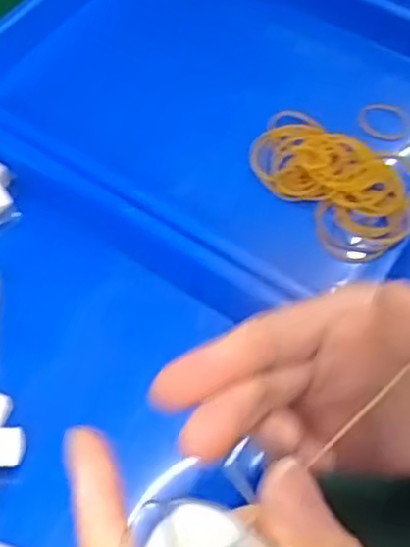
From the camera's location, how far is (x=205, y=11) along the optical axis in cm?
52.6

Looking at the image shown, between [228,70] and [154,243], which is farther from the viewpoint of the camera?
[228,70]

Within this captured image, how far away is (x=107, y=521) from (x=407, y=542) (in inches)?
9.80

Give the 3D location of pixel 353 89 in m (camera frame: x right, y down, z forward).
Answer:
(0.107, -0.134, 0.511)

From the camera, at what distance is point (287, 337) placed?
0.255 m

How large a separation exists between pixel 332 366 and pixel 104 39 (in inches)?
13.76

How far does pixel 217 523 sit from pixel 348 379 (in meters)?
0.113

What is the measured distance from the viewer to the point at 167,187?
41.8 centimetres

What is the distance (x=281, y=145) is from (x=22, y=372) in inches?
8.52

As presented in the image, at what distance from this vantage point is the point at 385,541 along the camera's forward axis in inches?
15.17

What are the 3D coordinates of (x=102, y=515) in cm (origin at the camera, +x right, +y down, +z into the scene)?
(-2.8, 6.6, 18.8)

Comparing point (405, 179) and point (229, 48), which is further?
point (229, 48)

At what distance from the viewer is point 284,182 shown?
0.436m

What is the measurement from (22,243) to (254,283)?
0.461ft

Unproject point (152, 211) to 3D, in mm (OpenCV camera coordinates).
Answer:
(-30, -35, 393)

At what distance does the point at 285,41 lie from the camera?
1.735 feet

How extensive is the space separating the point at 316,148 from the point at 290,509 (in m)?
0.299

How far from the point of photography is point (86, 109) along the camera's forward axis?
0.456 metres

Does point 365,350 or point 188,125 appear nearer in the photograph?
point 365,350

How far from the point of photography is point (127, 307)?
0.402m

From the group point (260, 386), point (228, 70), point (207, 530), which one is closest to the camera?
point (207, 530)

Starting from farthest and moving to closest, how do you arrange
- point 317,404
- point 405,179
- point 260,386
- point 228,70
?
point 228,70 > point 405,179 > point 317,404 > point 260,386

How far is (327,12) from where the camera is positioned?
51.6 cm
